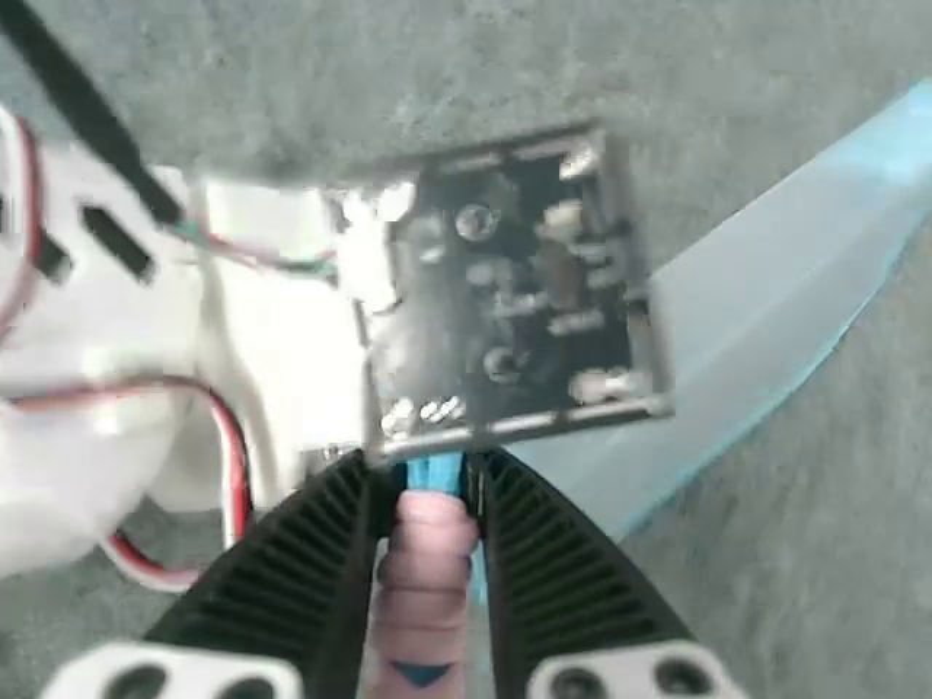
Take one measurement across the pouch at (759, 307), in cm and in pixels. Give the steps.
Physical size ≈ 8.3 cm
Endpoints: (697, 241), (816, 368)
Size in pixels = √((816 − 697)² + (368 − 241)²) = 174 px
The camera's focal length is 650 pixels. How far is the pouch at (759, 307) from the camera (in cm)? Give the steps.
Distance = focal length × physical size / size in pixels = 650 × 8.3 / 174 = 31.0 cm
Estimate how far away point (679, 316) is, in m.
0.30
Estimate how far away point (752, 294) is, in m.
0.31
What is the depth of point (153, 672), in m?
0.07
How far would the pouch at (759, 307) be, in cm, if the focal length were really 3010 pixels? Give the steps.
Distance = focal length × physical size / size in pixels = 3010 × 8.3 / 174 = 143.6 cm
